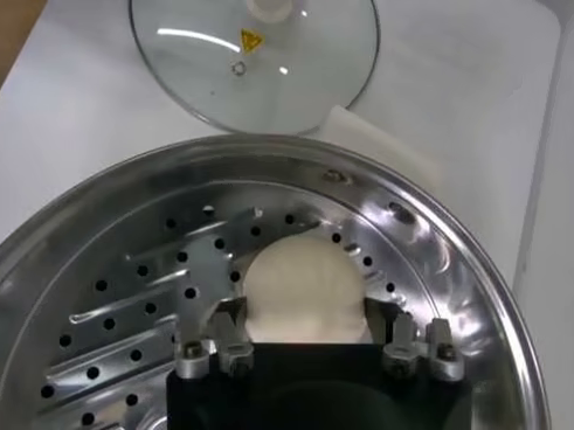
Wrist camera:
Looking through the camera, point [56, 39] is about 0.39 m away.
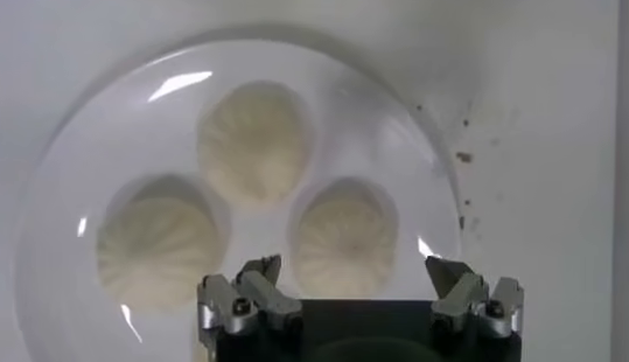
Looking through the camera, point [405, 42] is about 0.32 m away.
